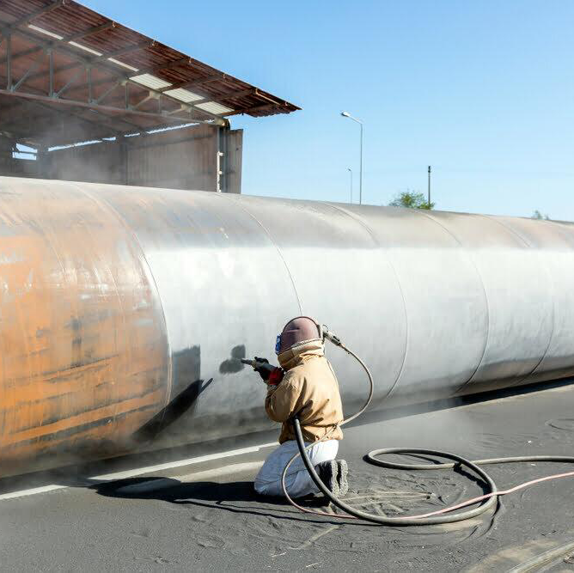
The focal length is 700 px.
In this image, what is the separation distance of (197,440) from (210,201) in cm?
231

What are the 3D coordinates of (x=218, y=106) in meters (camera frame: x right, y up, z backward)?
(-1.77, 4.68, -18.16)

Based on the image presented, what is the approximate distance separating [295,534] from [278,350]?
1.33 m

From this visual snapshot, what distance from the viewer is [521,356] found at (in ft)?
29.1

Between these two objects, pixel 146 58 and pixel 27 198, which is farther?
pixel 146 58

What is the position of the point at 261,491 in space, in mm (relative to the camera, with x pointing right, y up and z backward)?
(-186, -1511, -5152)

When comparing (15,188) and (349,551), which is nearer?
(349,551)

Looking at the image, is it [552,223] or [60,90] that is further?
[60,90]

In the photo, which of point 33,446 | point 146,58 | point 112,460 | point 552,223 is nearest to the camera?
point 33,446

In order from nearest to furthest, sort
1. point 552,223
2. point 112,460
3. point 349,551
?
point 349,551 → point 112,460 → point 552,223

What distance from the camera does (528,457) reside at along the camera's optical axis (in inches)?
245

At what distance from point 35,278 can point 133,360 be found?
97 centimetres

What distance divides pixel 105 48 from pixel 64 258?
11868mm

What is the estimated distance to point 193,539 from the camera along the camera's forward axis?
171 inches

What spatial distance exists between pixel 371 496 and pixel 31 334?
2.74m

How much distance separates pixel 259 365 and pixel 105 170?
1770cm

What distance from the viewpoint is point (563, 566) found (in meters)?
4.03

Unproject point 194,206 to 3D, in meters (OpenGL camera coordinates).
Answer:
(-0.87, 0.75, -6.62)

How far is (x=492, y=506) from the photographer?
5023 mm

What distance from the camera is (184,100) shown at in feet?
60.0

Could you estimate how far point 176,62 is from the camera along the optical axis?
15.9 meters

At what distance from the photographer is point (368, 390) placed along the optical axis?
23.6 ft

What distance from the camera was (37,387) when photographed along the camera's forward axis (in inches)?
197
